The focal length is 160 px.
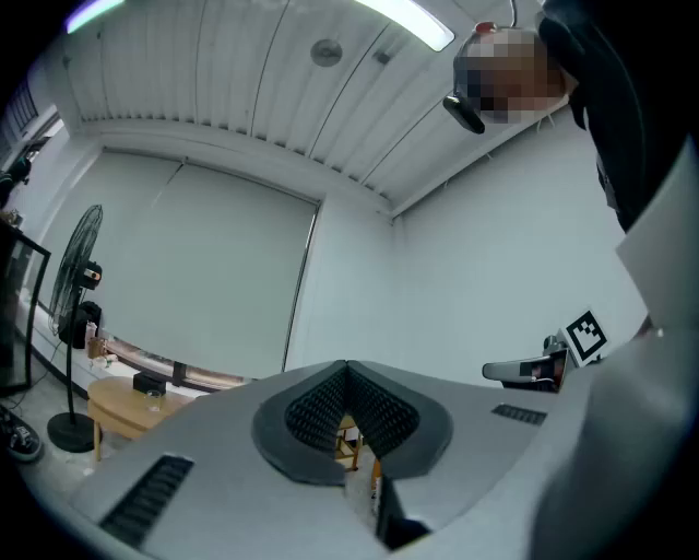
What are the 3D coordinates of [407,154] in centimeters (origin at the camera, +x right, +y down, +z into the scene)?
(63.0, -130.3, 140.9)

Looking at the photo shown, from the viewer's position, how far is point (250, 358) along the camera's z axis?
3.725 feet

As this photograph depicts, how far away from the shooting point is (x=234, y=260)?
1.217 meters

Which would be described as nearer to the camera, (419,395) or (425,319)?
(419,395)

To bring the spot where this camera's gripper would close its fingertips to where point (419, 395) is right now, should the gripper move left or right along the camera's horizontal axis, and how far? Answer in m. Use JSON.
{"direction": "right", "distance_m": 0.024}

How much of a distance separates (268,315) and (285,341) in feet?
0.881

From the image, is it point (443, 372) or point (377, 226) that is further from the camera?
point (377, 226)

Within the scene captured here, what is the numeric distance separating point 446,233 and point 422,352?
1157mm

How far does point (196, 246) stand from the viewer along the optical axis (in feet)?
3.484

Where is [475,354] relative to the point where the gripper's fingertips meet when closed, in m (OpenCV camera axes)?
(0.929, 0.489, 0.855)

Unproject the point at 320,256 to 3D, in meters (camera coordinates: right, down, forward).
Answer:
(-0.240, -0.219, 1.473)

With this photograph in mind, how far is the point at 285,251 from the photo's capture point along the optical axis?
1477 mm

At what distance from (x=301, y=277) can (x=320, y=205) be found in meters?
0.871

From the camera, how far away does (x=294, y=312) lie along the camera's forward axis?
4.538ft

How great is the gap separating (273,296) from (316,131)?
1.622 metres

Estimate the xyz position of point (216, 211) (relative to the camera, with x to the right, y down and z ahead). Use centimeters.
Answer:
(-116.7, -62.0, 119.2)

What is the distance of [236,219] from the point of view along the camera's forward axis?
128.0cm

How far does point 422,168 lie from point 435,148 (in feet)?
0.918

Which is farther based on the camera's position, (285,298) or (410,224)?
(410,224)

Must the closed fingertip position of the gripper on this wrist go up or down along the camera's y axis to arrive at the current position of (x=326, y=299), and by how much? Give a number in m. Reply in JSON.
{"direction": "down", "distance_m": 0.107}

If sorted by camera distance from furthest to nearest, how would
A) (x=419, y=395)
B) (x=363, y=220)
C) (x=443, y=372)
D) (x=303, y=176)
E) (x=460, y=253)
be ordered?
(x=363, y=220) > (x=303, y=176) > (x=460, y=253) > (x=443, y=372) > (x=419, y=395)

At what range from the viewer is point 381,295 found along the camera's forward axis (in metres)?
1.725

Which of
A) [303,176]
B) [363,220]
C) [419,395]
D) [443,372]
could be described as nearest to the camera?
[419,395]

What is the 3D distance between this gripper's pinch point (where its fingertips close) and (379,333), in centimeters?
159.3

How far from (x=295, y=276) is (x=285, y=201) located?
80.9cm

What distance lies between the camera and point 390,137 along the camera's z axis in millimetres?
1264

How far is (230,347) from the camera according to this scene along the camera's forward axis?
3.527ft
